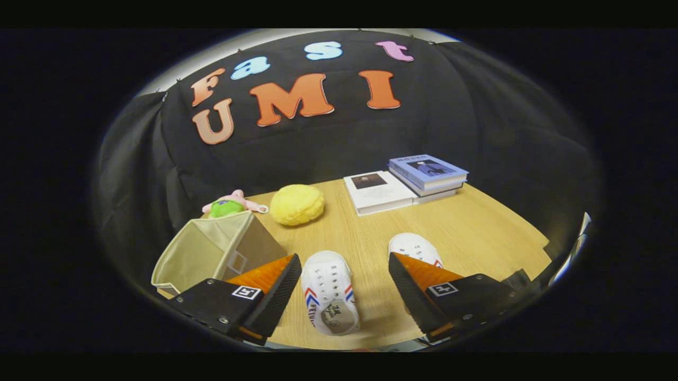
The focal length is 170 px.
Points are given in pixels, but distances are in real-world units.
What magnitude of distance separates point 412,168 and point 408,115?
16.22 inches

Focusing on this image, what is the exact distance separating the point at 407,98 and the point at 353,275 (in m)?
0.87

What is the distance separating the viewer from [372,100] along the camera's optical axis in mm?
677

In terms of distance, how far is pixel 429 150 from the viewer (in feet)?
2.69

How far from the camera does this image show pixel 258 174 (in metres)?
0.82

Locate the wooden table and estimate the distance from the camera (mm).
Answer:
(476, 233), 301 mm

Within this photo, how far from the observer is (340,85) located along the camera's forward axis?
0.63 meters

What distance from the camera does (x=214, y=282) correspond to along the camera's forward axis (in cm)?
7.1

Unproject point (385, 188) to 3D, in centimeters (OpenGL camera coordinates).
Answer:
(13.4, 3.2, -54.2)

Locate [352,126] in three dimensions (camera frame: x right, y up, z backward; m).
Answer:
(0.039, 0.374, -0.738)

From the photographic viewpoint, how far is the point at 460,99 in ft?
2.16

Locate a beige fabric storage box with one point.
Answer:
(212, 255)

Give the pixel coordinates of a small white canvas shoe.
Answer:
(328, 291)

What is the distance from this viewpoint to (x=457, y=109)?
69.1 centimetres

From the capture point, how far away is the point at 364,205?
466 millimetres

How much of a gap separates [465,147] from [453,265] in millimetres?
912

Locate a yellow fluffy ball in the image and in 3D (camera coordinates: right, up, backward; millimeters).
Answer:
[297,205], at (-117, -22, -427)

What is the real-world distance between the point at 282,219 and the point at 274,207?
0.161 feet

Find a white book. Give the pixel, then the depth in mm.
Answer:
[377,191], 528 mm

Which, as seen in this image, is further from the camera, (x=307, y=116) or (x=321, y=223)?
(x=307, y=116)

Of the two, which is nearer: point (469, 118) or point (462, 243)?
point (462, 243)

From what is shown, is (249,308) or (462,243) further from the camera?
(462,243)
